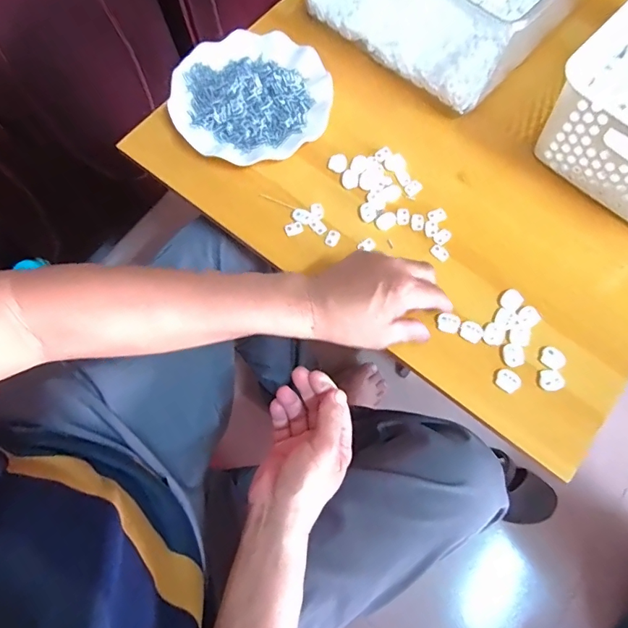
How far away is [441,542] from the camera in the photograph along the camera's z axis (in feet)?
1.255

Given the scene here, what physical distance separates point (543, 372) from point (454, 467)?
129 mm

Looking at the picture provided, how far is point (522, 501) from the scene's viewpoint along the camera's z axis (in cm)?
78.1

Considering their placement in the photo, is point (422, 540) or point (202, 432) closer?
point (422, 540)

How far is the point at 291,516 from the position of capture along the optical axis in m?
0.339

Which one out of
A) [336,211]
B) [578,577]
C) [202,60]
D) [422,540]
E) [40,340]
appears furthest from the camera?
[578,577]

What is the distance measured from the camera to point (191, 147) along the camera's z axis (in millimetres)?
503

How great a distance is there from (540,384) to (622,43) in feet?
1.365

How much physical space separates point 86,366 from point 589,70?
2.104 feet

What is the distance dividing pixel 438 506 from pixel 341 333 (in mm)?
176

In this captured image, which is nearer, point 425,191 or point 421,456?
point 421,456

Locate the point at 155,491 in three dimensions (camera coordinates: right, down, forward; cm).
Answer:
(-15.2, 17.2, 42.3)

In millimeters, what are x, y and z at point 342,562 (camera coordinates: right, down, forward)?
(26, 223, 386)

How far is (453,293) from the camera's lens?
0.448m

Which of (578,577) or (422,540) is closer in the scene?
(422,540)

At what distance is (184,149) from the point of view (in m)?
0.509

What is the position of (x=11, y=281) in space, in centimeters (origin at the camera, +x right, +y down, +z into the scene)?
(-21.8, -2.3, 32.3)

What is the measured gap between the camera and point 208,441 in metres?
0.509

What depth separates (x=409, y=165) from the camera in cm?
49.6

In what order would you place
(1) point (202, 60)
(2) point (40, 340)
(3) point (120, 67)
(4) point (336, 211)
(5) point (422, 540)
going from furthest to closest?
(3) point (120, 67)
(1) point (202, 60)
(4) point (336, 211)
(5) point (422, 540)
(2) point (40, 340)

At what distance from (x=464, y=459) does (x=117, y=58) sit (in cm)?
98.9

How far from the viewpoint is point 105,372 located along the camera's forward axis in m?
0.484

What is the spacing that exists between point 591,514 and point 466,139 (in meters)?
0.811
